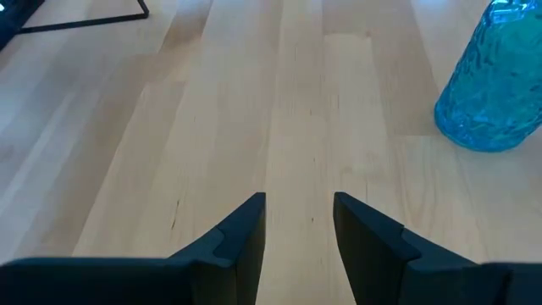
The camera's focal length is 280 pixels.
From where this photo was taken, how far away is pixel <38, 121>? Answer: 27.7 centimeters
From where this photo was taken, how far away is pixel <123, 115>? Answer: 26.4 centimeters
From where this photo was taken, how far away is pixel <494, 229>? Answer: 16.6 centimeters
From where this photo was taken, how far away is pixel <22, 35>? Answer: 37.3 centimeters
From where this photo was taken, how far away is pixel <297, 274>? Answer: 16.9 centimeters
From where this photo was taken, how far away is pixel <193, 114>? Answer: 25.1 centimeters
